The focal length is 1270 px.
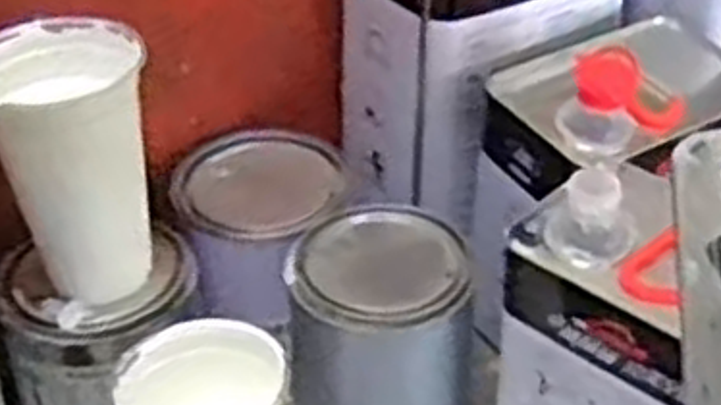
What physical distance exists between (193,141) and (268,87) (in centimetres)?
6.1

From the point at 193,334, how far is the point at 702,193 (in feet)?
1.395

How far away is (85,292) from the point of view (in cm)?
69.3

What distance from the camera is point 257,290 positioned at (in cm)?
77.9

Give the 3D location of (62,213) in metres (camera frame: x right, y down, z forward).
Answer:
(-0.147, 0.005, 0.668)

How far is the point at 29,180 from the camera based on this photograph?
0.653 m

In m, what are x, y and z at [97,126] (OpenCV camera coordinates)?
(-0.128, -0.038, 0.657)

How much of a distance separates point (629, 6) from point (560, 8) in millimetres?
85

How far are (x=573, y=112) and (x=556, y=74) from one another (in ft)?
0.165

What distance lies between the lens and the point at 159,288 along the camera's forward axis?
0.718 meters

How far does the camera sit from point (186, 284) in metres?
0.732

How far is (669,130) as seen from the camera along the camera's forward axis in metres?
0.758

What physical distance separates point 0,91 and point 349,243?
20.3 cm

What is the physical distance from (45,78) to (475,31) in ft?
0.836

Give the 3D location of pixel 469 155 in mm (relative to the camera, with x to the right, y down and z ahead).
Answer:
(69, -30, 805)

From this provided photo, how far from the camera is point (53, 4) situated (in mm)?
721

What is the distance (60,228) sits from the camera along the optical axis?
67.2 centimetres

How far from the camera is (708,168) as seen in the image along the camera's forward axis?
280 mm
